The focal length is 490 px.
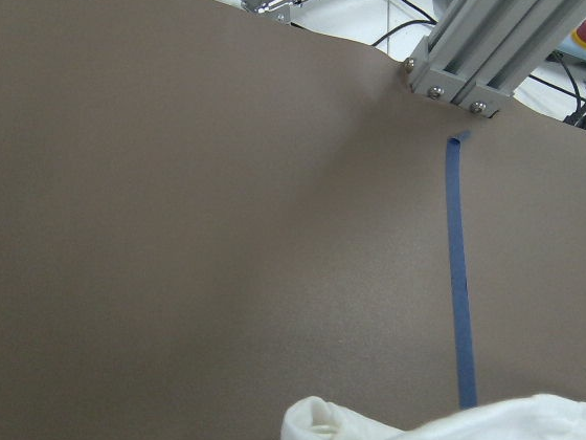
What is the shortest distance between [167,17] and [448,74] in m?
0.181

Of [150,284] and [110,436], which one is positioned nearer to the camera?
[110,436]

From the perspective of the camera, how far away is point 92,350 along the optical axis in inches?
7.59

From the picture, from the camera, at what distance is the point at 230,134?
10.60 inches

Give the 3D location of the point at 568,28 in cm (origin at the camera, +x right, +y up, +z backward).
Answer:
(15.9, 11.0, -28.6)

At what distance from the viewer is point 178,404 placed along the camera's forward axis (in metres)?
0.193

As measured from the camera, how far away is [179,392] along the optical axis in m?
0.195

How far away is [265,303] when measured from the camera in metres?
0.226

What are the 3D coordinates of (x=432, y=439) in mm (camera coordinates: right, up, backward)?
(56, -88, -196)

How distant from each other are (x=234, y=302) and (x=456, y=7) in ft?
0.730

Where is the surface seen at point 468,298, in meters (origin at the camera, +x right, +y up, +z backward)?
(0.094, -0.042, -0.264)

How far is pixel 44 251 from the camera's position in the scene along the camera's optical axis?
0.676 ft

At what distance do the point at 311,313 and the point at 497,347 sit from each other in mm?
102

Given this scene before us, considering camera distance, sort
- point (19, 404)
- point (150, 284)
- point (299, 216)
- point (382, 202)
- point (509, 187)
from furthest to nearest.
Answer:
point (509, 187), point (382, 202), point (299, 216), point (150, 284), point (19, 404)

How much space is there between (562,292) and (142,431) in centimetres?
24.1

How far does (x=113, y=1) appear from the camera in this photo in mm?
292

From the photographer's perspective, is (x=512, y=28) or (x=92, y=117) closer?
(x=92, y=117)

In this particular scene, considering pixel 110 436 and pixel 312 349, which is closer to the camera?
pixel 110 436

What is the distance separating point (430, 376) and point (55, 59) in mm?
252

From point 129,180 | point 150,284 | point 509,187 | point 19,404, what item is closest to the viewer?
point 19,404

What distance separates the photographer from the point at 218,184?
25.0cm

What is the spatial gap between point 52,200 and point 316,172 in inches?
5.35

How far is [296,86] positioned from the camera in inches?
11.95
